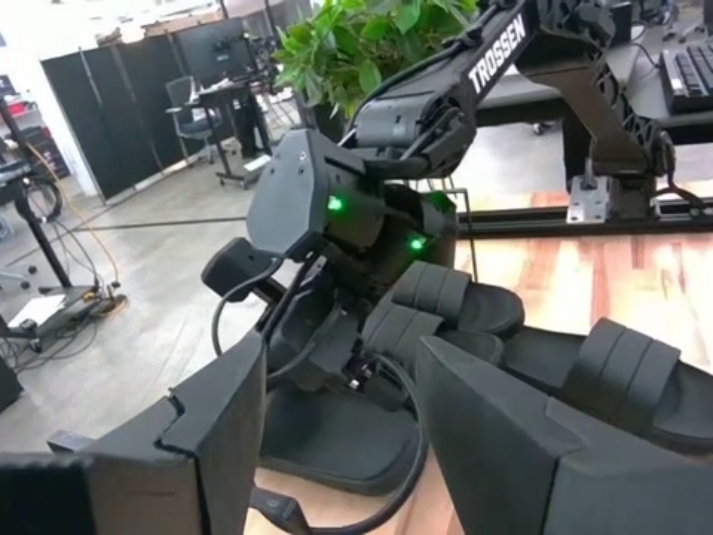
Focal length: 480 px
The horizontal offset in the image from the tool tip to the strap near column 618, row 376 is 258 mm right.
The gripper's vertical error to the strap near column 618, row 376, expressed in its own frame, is 164 mm down.
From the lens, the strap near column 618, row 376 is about 400 mm away.
